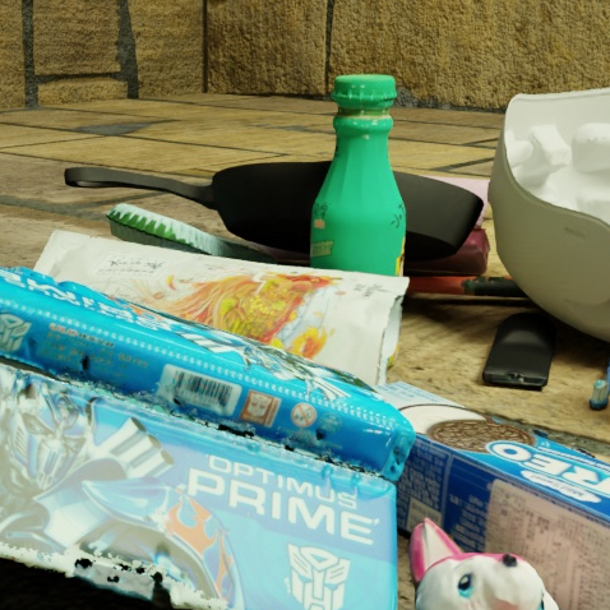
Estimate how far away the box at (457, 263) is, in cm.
115.3
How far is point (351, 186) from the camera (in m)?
0.811
